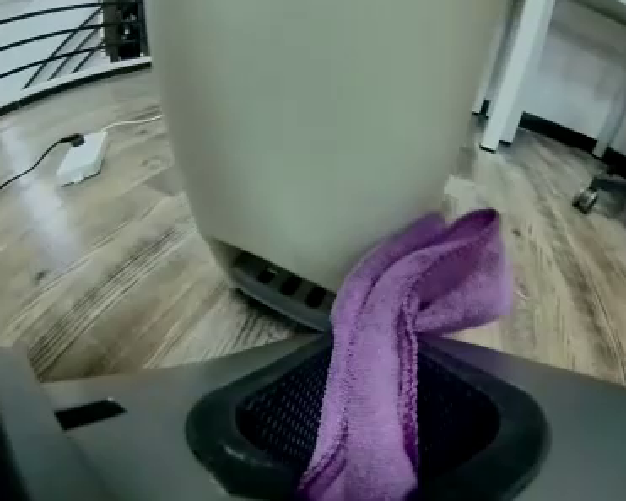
What's the distance from my viewpoint to the point at (554, 154)?
A. 74.5 cm B. 143.1 cm
A. 74.5 cm
What's the distance from my viewpoint to the point at (520, 39)?
A. 40.8 cm B. 70.4 cm
A. 40.8 cm
What's the distance from my viewpoint to the point at (225, 289)?
A. 28.3 cm B. 8.3 cm C. 15.3 cm
A. 28.3 cm
What's the distance from my viewpoint to the point at (577, 68)?
A. 96.6 cm B. 67.4 cm
B. 67.4 cm
What's the distance from my viewpoint to the point at (248, 317)?
A. 25.9 cm B. 14.0 cm
A. 25.9 cm
What's the distance from my viewpoint to the point at (139, 267)?
A. 29.8 cm B. 147.5 cm C. 86.6 cm D. 50.8 cm
A. 29.8 cm
Give me the direct distance from the point at (577, 68) to the point at (139, 267).
A. 406.0 cm B. 188.1 cm
B. 188.1 cm
